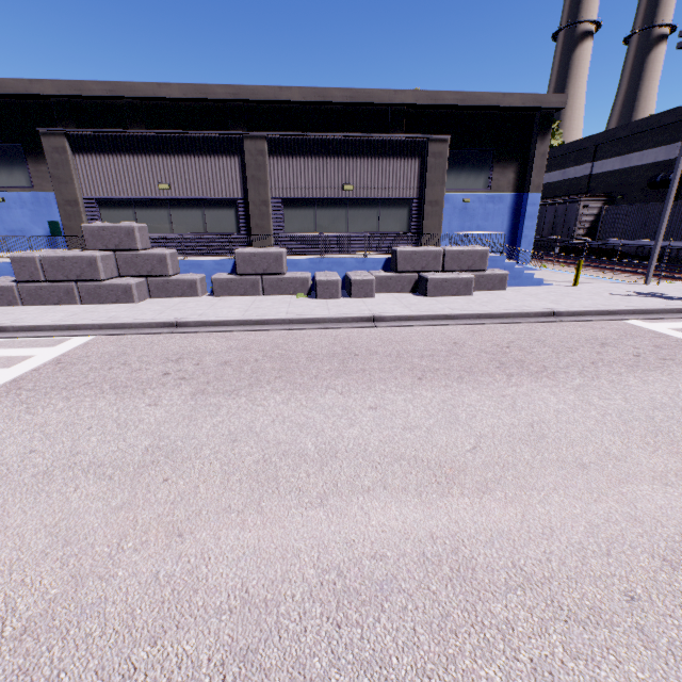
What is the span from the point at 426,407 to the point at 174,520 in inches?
156

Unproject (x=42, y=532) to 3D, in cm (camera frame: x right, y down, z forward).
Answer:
(-301, 192, 343)

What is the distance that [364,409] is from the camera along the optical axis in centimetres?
571

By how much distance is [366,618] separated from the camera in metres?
2.66

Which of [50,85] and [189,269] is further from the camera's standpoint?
[50,85]

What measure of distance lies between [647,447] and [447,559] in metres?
3.67

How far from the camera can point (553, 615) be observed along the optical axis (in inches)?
105

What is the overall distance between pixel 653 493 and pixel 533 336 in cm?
622

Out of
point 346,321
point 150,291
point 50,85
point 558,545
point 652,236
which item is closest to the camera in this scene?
point 558,545

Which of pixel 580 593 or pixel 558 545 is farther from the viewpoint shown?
pixel 558 545

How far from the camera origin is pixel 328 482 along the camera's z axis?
409cm

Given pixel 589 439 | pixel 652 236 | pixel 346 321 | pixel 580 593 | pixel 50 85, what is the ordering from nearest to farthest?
pixel 580 593
pixel 589 439
pixel 346 321
pixel 50 85
pixel 652 236

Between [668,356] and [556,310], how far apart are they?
3.56m

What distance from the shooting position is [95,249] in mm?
12930

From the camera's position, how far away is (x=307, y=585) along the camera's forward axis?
291 centimetres

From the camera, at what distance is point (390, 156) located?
1527cm

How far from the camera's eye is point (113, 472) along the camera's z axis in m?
4.27

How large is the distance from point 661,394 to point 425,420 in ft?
14.9

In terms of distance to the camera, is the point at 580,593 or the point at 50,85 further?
the point at 50,85

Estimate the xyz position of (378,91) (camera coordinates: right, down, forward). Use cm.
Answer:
(230, -1518, 2072)

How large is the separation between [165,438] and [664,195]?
36688 millimetres

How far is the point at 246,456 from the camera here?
4555 millimetres

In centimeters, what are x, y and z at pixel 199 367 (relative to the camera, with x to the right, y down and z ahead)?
(-311, 58, 752)
